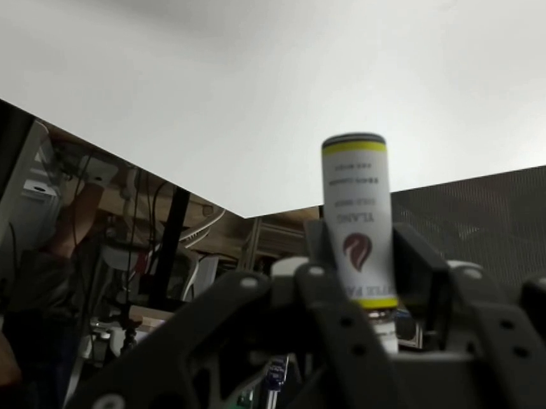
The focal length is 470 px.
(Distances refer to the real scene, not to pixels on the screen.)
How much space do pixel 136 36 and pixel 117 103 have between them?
9.2cm

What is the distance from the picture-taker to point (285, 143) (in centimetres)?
39.4

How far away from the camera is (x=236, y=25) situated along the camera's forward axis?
0.896 ft

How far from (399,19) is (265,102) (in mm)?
121

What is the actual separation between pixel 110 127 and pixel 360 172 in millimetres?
315

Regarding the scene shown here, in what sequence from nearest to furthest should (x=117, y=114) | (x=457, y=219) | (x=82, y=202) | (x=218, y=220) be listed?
1. (x=117, y=114)
2. (x=457, y=219)
3. (x=82, y=202)
4. (x=218, y=220)

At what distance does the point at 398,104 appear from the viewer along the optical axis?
319 millimetres

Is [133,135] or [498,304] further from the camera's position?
[133,135]

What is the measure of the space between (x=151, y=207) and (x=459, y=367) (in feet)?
7.303

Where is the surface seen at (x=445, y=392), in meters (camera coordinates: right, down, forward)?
(0.032, 0.035, 0.087)

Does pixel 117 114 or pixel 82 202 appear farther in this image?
pixel 82 202

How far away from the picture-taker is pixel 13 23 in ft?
0.994

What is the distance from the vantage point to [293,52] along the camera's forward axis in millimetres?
287

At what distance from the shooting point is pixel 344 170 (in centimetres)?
15.9

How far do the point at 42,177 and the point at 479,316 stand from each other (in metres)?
2.403

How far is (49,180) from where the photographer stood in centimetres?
223.4

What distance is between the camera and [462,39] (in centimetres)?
25.6

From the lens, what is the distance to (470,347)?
109 mm

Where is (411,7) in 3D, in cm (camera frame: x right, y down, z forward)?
(7.2, -10.3, 24.1)

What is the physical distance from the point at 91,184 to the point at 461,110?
2.176 m

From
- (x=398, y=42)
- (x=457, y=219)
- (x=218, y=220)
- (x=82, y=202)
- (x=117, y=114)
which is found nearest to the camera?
(x=398, y=42)

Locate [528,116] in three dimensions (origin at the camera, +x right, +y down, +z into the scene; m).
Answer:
(0.171, -0.059, 0.311)
